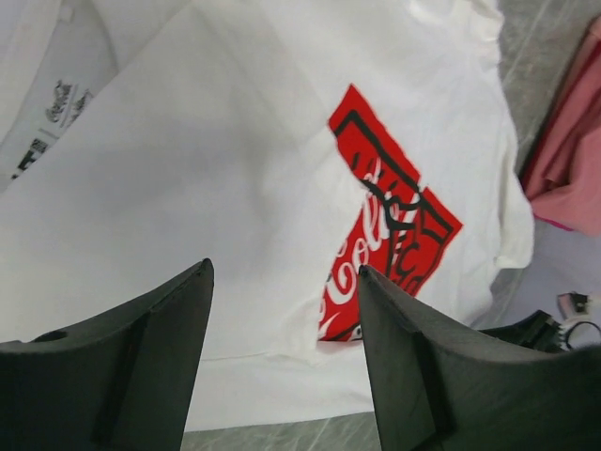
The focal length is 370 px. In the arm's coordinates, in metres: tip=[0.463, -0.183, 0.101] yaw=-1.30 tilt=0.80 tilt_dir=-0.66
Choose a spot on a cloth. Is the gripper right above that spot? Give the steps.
Cloth: pixel (562, 188)
Spot straight below the gripper: (194, 209)
Gap right in the image ≈ 0.437 m
Gap up in the image ≈ -0.061 m, after correcting for the viewing angle (in raw pixels, the point is above the landing spot)
Image right, in the arm's axes = (cos(yaw), sin(yaw)) = (cos(-1.30), sin(-1.30)) = (0.267, -0.964)
Image up, in the arm's axes = (-sin(yaw), cos(yaw)) = (0.964, 0.267)
Move = gap right × image right + gap up × image up = 0.437 × (0.267, -0.964) + (-0.061) × (0.964, 0.267) = (0.058, -0.438) m
New position = tip + move = (0.463, -0.183) + (0.058, -0.438) = (0.521, -0.621) m
Distance to move = √(0.058² + (-0.438)²) = 0.442 m
Lined up (within 0.02 m)? 0.442 ≥ 0.02, so no
